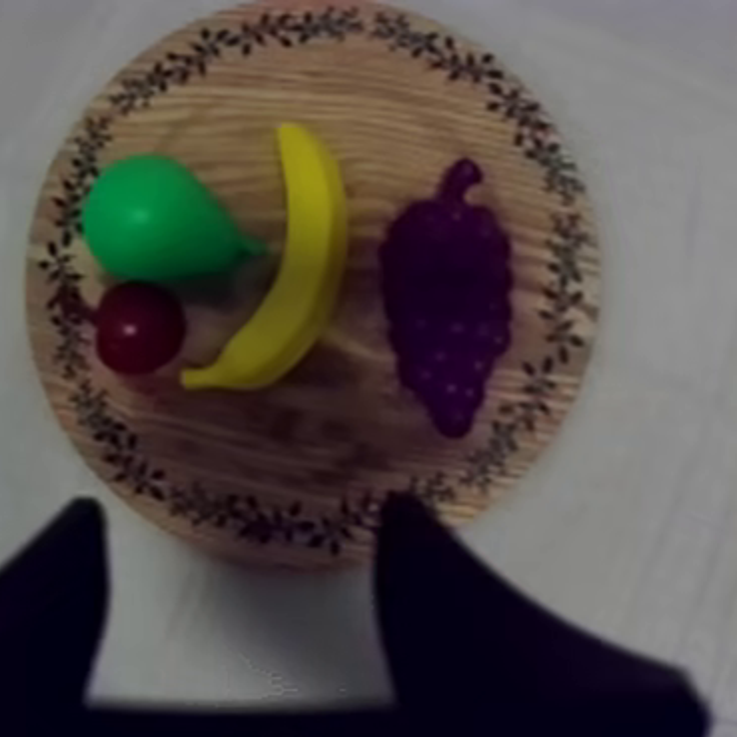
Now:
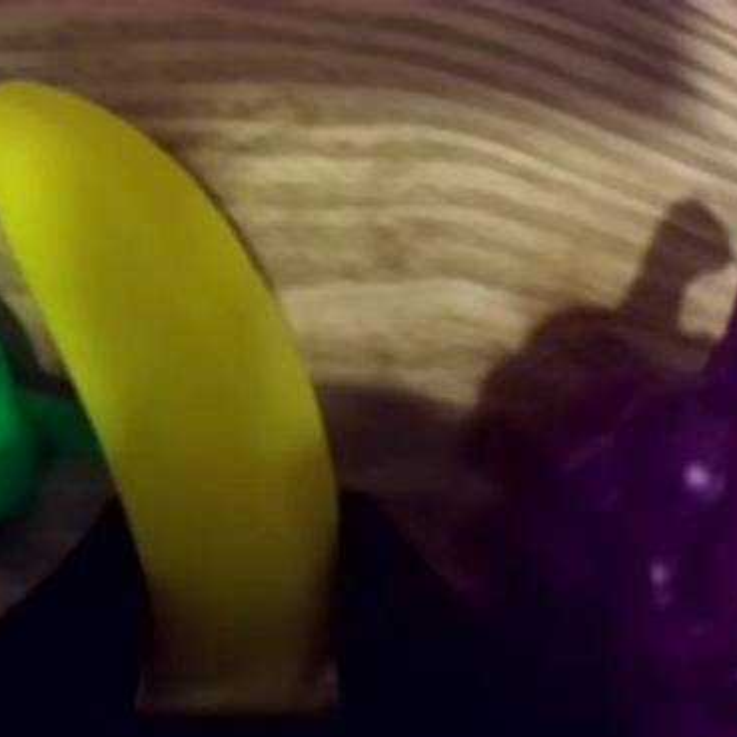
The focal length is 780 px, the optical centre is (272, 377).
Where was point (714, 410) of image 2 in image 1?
[432, 203]
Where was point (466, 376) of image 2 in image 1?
[375, 231]
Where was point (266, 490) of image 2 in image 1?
[304, 237]
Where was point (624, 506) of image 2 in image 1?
[405, 229]
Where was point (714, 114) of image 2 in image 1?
[452, 135]
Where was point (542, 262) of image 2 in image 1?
[397, 192]
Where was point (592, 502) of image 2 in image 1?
[398, 232]
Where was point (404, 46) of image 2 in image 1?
[345, 132]
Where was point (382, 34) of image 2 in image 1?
[338, 129]
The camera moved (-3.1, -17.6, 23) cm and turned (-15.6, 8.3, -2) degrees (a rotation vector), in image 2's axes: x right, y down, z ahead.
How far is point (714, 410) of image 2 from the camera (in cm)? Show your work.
Same point in image 1: (432, 203)
Lens distortion: too large to triangulate
Depth ≈ 9.4 cm
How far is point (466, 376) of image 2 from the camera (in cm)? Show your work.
Same point in image 1: (375, 231)
Lens distortion: small
Without the rotation = (375, 231) rotated by (15.6, -8.3, 2) degrees = (274, -2)
Shift in y = -2 - 376 = -378 px
Pixels from centre = -2 - 377 = -379 px
Depth = (focal length · move down - pixels from centre · move ahead) / shift = (780 · (-17.6) - (-379) · 23) / (-378) = (-13728 - (-8717)) / (-378) = -5011 / (-378) = 13.3 cm
